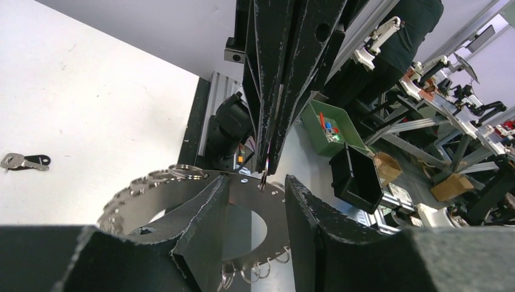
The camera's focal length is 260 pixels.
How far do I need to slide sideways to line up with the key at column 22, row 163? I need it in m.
left 0.332

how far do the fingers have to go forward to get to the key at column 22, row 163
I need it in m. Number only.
0.134

